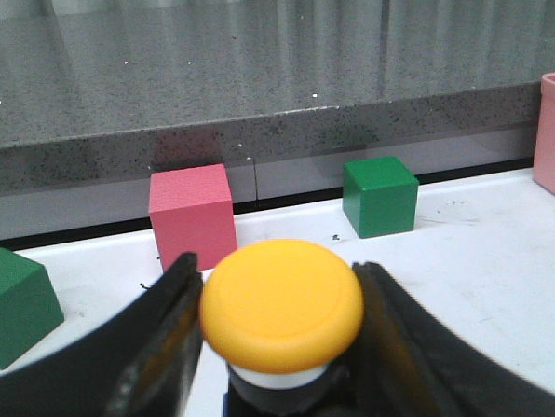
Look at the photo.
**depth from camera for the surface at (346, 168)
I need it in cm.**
39.7

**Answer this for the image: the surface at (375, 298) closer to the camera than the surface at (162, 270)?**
Yes

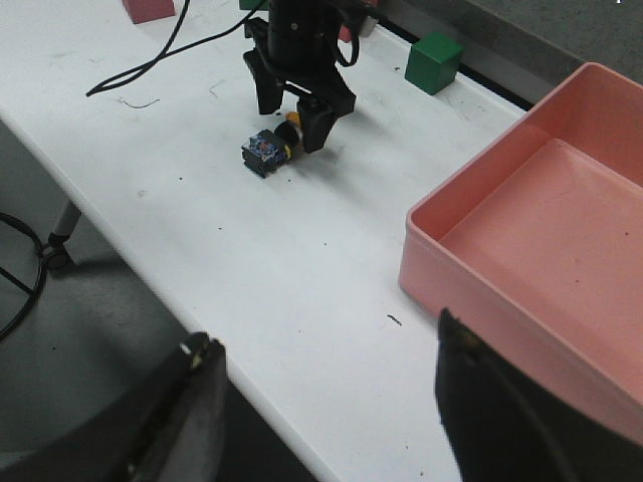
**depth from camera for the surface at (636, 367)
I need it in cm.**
43.1

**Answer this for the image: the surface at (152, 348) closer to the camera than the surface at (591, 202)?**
No

